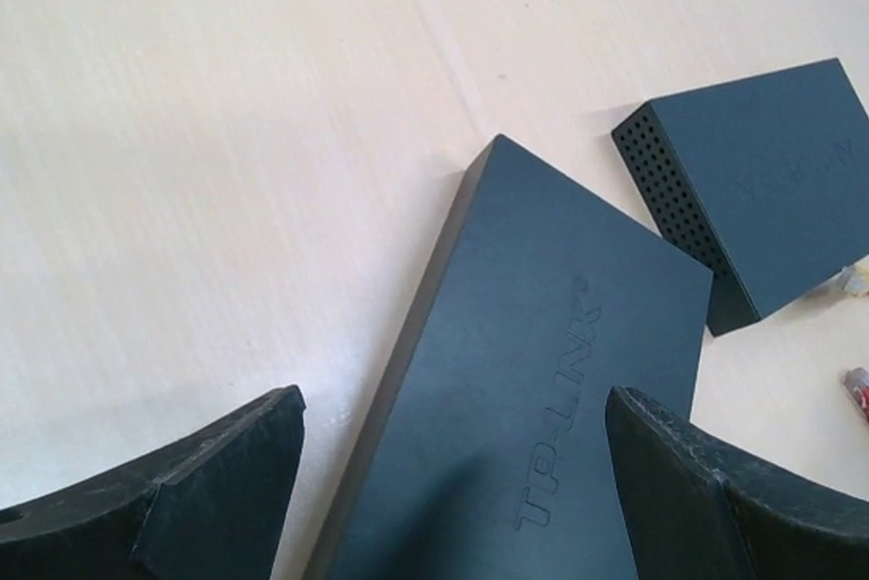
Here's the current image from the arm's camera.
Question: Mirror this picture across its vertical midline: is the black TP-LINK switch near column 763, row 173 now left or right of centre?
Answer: Left

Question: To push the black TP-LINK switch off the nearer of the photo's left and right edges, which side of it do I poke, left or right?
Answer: Left

